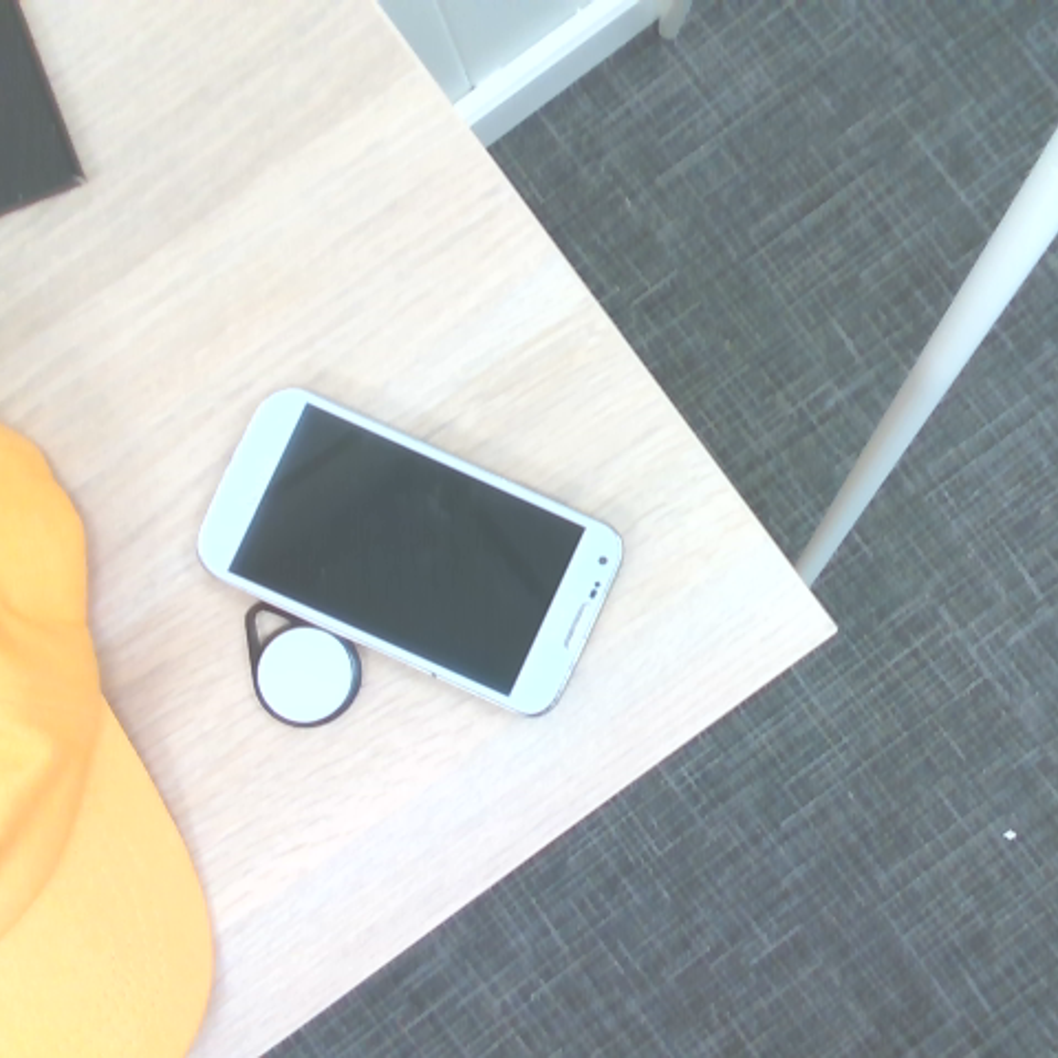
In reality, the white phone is 7 cm wide.
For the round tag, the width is 4 cm.
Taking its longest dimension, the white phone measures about 13 cm.
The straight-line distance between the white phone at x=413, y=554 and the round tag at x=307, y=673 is 5 cm.
